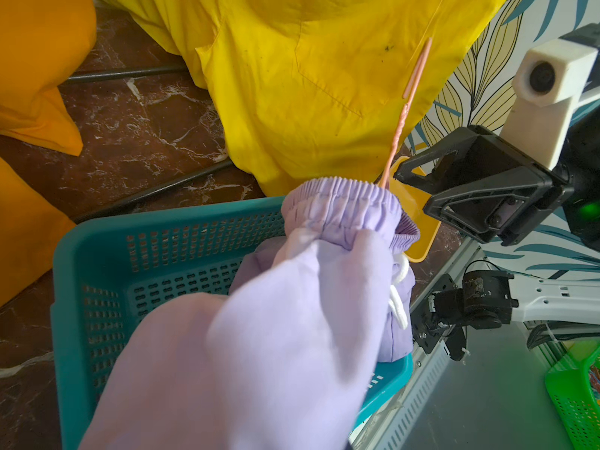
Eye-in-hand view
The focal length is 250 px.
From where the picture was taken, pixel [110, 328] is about 24.7 cm away.
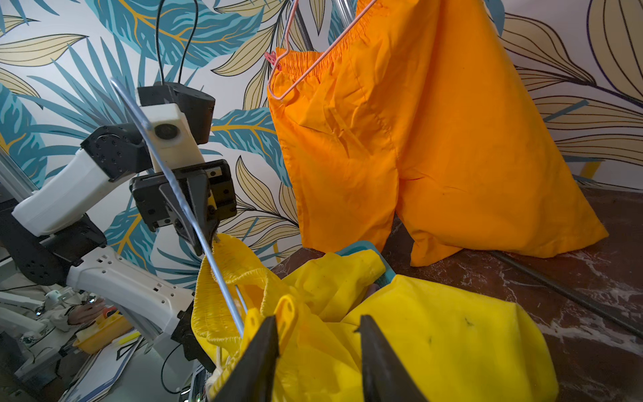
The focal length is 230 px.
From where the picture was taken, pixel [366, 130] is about 41.4 cm away.
